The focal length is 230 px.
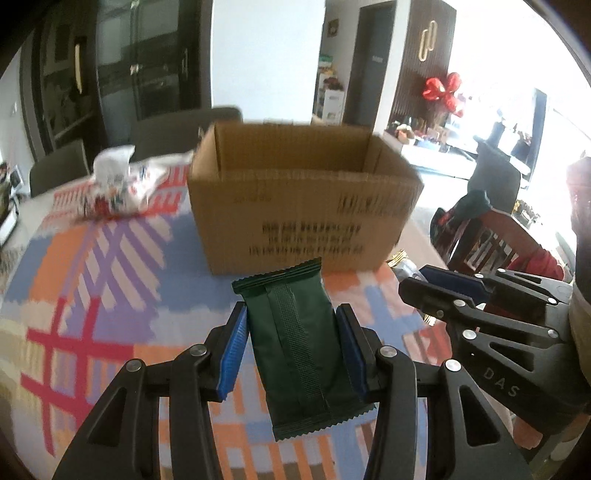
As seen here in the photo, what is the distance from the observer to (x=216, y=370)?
0.224 feet

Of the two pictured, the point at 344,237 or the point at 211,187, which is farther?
the point at 344,237

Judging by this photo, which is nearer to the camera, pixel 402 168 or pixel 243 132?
pixel 402 168

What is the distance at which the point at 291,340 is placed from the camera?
0.11 meters

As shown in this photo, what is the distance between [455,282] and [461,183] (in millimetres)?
3218

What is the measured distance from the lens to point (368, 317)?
26.1 centimetres

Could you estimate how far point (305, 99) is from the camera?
1.14m

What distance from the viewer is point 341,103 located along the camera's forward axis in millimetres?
2908

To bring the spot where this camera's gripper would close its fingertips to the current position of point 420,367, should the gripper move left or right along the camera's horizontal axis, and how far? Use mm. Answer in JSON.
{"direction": "right", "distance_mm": 49}

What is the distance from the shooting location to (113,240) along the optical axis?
309mm

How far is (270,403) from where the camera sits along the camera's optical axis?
0.310 feet

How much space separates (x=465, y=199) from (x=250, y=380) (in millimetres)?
609

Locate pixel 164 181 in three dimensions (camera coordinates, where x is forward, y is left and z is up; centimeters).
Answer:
(43.0, 28.5, 15.5)

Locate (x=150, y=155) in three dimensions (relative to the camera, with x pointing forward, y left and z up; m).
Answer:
(0.541, 0.425, 0.288)

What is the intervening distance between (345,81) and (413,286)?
3.72 m

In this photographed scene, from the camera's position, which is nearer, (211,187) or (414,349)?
(211,187)

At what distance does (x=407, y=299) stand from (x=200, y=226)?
7.57 inches

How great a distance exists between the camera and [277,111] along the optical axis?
116.9 centimetres

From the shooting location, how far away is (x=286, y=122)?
0.896ft

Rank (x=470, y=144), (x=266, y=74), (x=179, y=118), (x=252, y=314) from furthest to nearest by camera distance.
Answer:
1. (x=470, y=144)
2. (x=266, y=74)
3. (x=179, y=118)
4. (x=252, y=314)

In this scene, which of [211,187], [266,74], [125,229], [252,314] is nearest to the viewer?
[252,314]

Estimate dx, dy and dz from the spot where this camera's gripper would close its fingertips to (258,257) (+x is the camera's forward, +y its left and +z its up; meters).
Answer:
(0.127, 0.039, 0.027)

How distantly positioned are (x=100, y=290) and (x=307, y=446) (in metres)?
0.34

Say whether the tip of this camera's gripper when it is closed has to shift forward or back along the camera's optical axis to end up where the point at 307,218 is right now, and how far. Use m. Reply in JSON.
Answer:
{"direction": "forward", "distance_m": 0.087}

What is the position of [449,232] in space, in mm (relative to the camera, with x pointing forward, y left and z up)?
(480, -401, 49)

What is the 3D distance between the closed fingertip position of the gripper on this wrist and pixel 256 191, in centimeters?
10.7

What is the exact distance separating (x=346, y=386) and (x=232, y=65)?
4.539 feet
